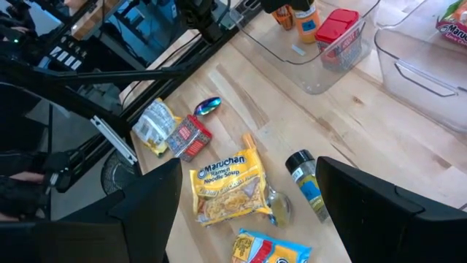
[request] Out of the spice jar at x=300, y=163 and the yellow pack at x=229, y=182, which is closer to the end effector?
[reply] The spice jar.
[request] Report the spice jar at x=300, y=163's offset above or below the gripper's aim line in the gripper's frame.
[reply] 11.6 cm down.
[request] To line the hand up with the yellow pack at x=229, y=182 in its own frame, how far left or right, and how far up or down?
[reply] 1.6 cm to the left, 17.2 cm down.
